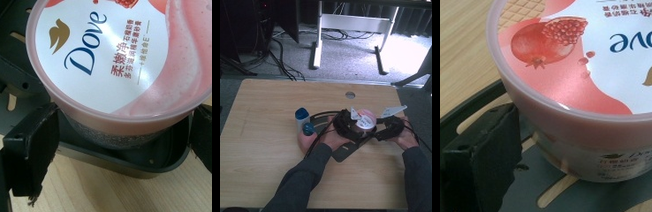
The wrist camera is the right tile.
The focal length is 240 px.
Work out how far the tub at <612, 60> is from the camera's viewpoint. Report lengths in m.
0.071 meters.
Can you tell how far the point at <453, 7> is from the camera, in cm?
29.0 centimeters.
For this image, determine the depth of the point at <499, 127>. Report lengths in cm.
8.4 centimeters.
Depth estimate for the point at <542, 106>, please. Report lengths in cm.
6.9 centimeters.
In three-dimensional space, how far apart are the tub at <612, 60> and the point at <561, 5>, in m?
0.031 meters.
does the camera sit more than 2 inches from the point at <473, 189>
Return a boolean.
True
